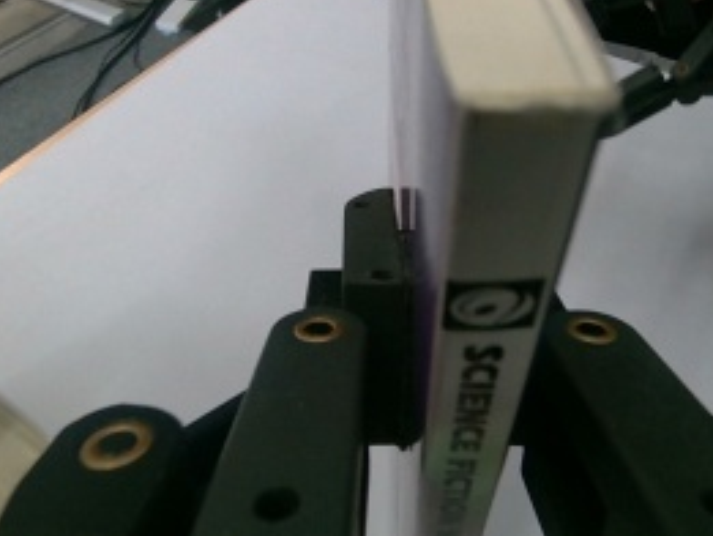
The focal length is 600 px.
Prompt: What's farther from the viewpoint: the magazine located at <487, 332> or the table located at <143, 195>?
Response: the table

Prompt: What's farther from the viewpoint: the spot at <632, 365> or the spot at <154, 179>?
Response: the spot at <154, 179>

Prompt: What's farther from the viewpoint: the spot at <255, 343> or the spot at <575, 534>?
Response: the spot at <255, 343>

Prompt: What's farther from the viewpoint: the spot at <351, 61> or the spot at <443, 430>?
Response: the spot at <351, 61>

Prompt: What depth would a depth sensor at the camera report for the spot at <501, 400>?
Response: 0.063 meters

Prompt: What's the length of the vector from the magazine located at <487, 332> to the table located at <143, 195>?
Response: 0.399 meters

